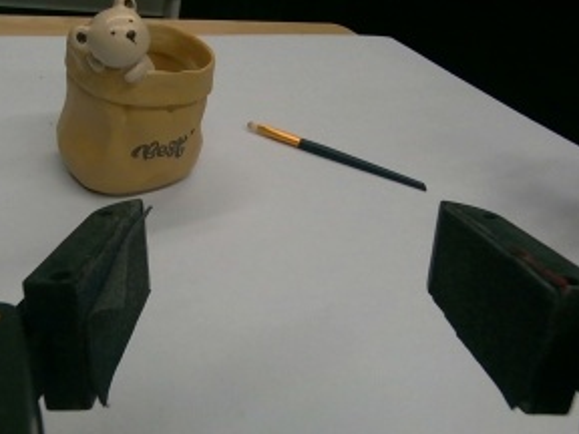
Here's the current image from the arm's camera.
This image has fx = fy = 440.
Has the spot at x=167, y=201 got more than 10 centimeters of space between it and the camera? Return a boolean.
true
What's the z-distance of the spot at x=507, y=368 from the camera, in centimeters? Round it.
8 centimeters
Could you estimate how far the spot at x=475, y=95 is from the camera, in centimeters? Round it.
60 centimeters
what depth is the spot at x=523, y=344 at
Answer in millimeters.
76 millimeters
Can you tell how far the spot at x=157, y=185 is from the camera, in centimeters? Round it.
26 centimeters
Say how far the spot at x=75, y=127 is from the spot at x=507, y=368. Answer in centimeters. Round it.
22 centimeters
